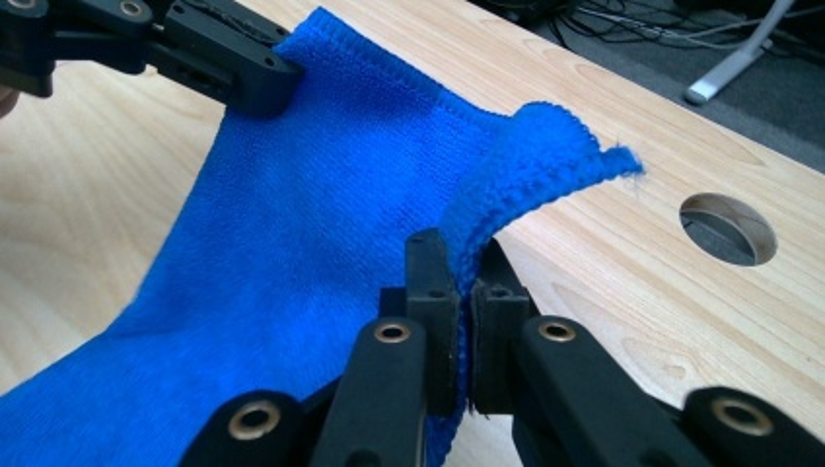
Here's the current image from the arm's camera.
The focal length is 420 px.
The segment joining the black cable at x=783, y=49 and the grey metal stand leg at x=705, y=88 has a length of 0.492 meters.
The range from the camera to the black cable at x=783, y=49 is 1.530 meters.
